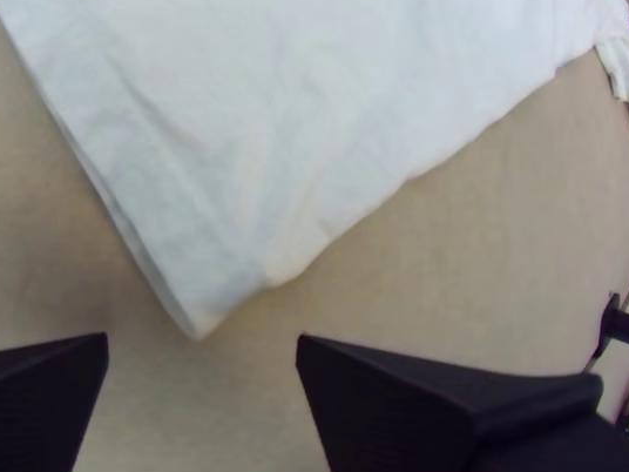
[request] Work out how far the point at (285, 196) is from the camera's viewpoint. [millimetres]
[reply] Roughly 141 mm
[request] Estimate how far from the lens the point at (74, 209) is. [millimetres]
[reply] Roughly 108 mm
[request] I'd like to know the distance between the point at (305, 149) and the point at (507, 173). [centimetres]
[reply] Roughly 12.8 cm
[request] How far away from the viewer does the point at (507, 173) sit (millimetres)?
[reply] Roughly 205 mm
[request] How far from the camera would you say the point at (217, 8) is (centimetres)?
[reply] Roughly 12.2 cm
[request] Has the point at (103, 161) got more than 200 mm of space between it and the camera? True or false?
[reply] False
